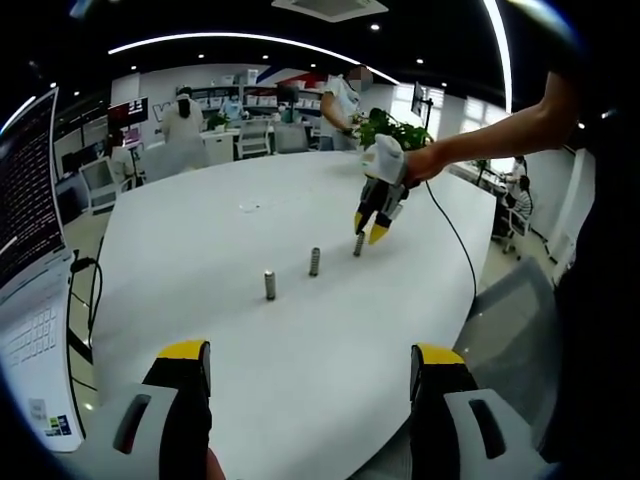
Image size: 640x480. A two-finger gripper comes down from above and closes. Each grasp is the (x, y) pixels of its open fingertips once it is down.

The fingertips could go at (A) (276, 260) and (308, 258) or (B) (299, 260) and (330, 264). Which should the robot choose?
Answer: B

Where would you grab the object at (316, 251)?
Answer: [[298, 264], [330, 262]]

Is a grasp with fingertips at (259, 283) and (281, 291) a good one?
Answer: Yes

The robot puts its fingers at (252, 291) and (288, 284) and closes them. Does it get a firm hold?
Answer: Yes

